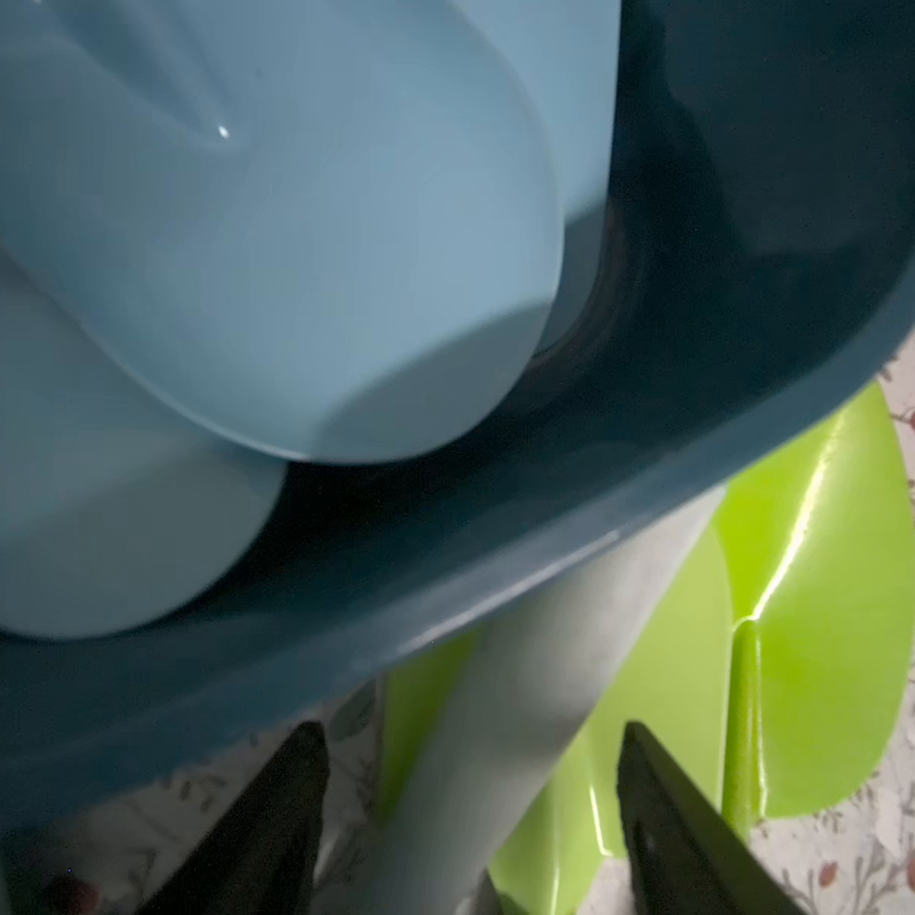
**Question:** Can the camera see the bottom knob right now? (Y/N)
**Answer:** N.

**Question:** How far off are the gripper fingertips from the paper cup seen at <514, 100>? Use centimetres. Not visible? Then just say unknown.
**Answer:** unknown

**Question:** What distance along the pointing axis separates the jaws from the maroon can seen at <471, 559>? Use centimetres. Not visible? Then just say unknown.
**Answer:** unknown

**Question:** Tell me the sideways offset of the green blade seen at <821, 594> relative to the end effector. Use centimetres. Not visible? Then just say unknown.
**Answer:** Right: 8.5 centimetres.

